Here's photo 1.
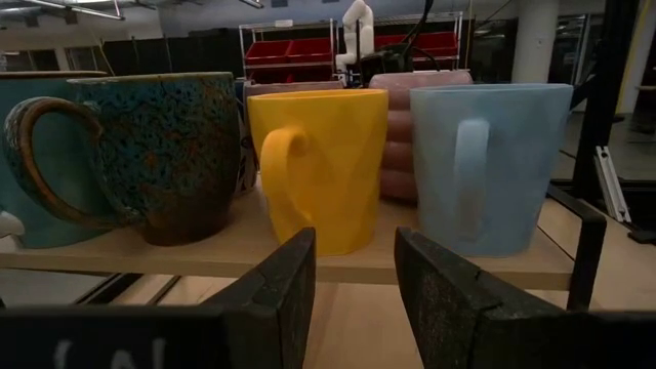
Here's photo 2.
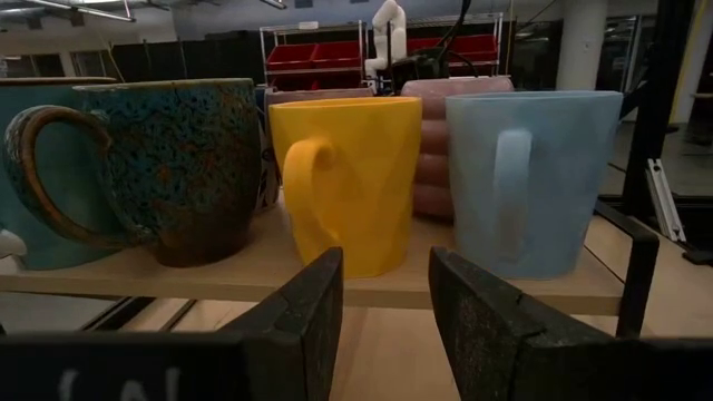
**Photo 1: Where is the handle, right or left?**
right

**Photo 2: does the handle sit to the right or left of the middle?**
right

